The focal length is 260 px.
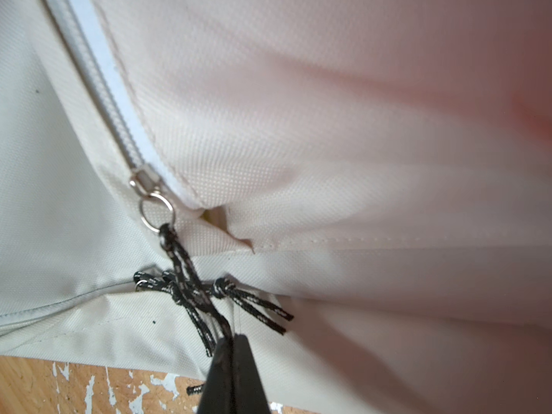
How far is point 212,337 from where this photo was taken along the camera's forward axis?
11.6 cm

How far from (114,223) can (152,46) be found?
0.090m

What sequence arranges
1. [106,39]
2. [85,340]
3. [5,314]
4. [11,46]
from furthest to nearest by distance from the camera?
1. [85,340]
2. [5,314]
3. [11,46]
4. [106,39]

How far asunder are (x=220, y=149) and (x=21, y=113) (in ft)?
0.312

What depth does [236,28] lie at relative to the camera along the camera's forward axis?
6.0cm

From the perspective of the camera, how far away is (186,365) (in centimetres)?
14.2

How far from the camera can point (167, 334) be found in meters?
0.139

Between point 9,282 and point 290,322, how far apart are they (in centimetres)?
14.0

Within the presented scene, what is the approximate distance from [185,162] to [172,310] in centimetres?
9.7

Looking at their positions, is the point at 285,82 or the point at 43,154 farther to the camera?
the point at 43,154

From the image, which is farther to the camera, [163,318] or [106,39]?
[163,318]

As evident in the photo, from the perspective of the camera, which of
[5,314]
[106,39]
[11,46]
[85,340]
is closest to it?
[106,39]

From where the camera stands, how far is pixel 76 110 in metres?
0.066

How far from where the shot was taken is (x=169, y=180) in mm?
76

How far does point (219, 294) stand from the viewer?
12.0cm

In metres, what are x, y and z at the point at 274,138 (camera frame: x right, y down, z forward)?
(-0.001, -0.017, 0.068)

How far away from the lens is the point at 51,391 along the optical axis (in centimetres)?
18.6

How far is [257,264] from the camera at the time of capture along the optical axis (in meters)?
0.118

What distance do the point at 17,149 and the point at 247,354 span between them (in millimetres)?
121

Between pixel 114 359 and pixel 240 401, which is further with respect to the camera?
pixel 114 359

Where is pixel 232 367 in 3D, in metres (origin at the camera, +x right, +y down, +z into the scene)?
(-0.013, 0.045, 0.076)

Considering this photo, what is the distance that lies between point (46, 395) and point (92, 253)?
16.7cm

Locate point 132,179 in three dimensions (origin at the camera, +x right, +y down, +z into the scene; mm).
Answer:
(-44, -8, 72)
